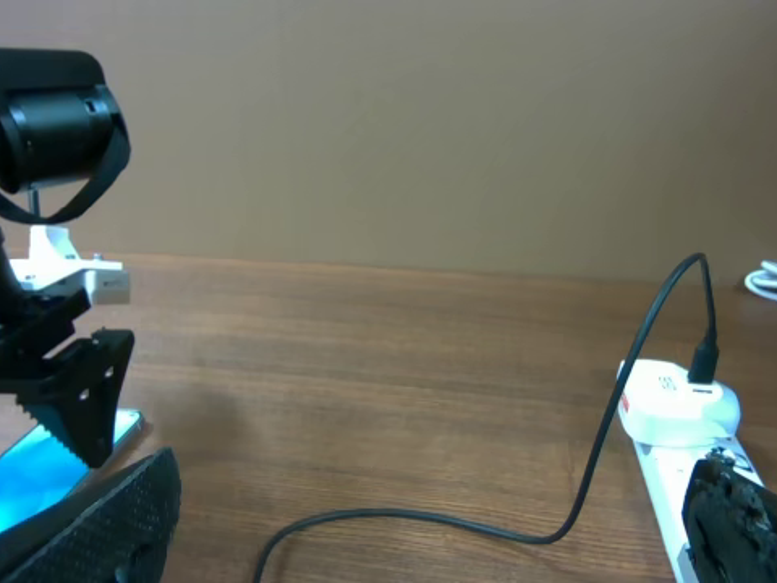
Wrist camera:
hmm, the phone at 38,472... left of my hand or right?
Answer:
The phone at 38,472 is positioned to the gripper's left.
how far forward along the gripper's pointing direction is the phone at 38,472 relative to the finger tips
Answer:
The along-axis distance from the fingertips to the phone at 38,472 works out to 0.175 m.
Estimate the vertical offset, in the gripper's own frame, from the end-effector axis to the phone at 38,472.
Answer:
The up/down move of the end effector in its own frame that lines it up with the phone at 38,472 is 0.167 m down.
